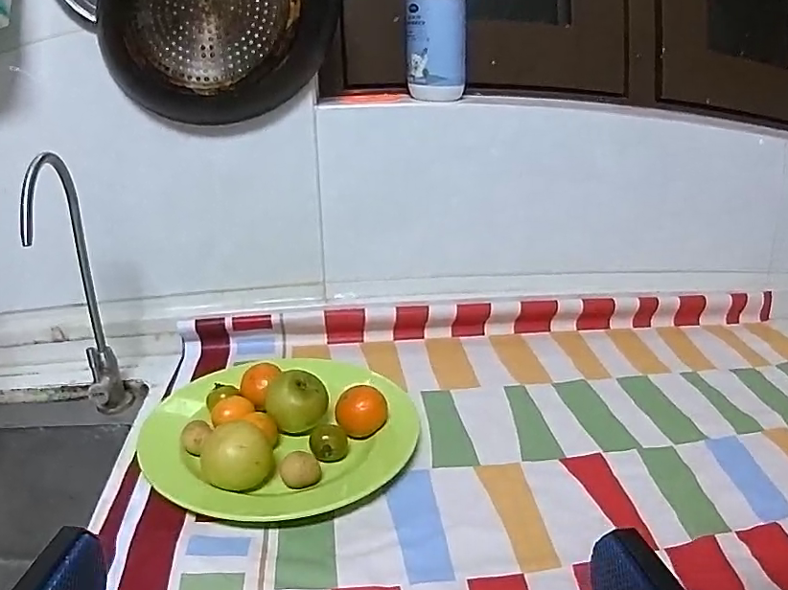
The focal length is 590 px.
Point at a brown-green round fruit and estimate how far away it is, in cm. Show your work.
Pixel: (235, 459)
Edge pixels: (200, 456), (273, 456)
Span in the image = 273 - 200 = 73 px
Actual span ≈ 5.0 cm
Distance from the camera = focal length * actual span / span in the image = 590 * 5.0 / 73 = 40.4 cm
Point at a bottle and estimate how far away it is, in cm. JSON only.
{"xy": [437, 1], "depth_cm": 49.4}
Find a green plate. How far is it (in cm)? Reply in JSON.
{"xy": [379, 459], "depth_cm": 42.5}
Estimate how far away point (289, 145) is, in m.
0.55
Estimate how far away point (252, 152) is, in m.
0.55
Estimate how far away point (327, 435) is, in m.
0.43
